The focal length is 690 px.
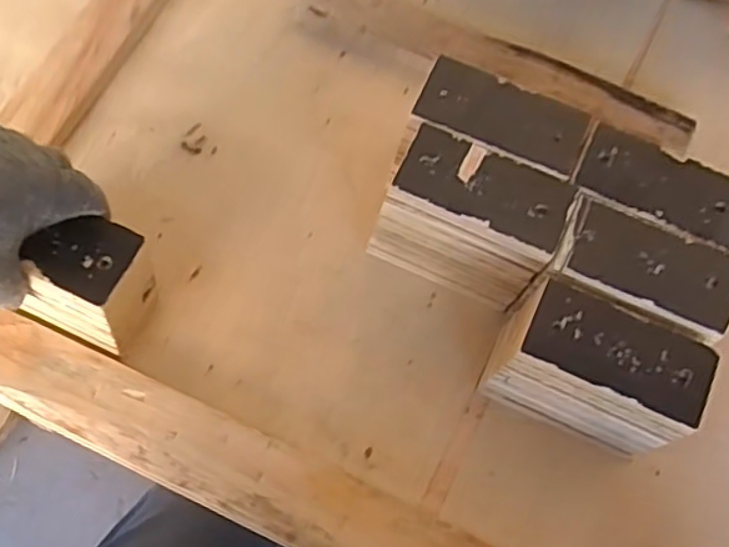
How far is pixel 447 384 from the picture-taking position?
20.90 inches

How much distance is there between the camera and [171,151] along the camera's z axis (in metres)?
0.584

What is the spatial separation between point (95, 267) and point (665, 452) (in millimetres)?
428

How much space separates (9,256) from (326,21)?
381 millimetres

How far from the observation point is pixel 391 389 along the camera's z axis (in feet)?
1.713

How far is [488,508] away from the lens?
495mm

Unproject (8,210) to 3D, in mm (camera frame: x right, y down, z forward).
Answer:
(-197, -34, 367)

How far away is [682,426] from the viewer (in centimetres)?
46.3

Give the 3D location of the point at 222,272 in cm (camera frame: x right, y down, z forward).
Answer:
(-11.4, 0.2, 54.2)

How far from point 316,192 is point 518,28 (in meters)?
0.249

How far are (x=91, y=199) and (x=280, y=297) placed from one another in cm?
17.0

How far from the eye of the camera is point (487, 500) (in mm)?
498

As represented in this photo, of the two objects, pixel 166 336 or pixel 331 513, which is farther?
pixel 166 336

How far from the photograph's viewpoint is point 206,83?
0.621 m

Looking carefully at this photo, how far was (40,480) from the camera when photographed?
100.0cm

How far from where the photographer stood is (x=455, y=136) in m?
0.520

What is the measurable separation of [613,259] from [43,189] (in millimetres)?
365

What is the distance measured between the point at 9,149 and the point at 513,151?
0.331 m

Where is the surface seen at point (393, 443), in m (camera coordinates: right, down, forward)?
(0.019, 0.126, 0.500)
